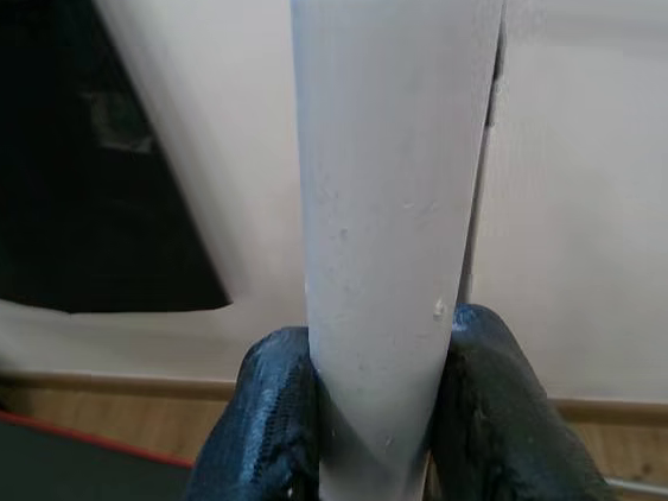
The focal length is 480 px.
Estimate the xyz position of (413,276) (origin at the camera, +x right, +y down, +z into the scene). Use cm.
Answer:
(1.0, 0.3, 6.3)

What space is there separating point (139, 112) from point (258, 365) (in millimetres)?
369

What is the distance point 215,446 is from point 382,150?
0.044 m

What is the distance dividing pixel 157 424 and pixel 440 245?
1015 millimetres

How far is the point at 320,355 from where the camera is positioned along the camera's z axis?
7.3cm

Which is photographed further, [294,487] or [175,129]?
[175,129]

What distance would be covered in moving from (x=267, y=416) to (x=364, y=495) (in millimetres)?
32

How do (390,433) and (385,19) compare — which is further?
(390,433)

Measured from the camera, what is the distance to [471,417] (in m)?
0.067

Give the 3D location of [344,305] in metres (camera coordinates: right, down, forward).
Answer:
(0.001, 0.008, 0.066)

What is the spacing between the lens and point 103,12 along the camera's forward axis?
0.336 meters

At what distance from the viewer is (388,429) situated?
0.076m

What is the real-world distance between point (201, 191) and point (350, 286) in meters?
0.444

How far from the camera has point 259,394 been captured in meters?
0.067

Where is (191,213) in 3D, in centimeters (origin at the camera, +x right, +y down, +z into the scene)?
(-14.5, -3.8, 48.2)

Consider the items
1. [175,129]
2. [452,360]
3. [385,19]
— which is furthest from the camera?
[175,129]

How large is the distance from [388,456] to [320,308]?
29 mm

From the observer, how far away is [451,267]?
6.7cm

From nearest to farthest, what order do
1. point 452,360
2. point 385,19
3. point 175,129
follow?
point 385,19 → point 452,360 → point 175,129

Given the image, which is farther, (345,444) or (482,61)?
(345,444)

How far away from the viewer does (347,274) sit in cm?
6.4

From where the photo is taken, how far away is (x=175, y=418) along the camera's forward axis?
94.4cm

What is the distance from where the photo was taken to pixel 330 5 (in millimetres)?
53
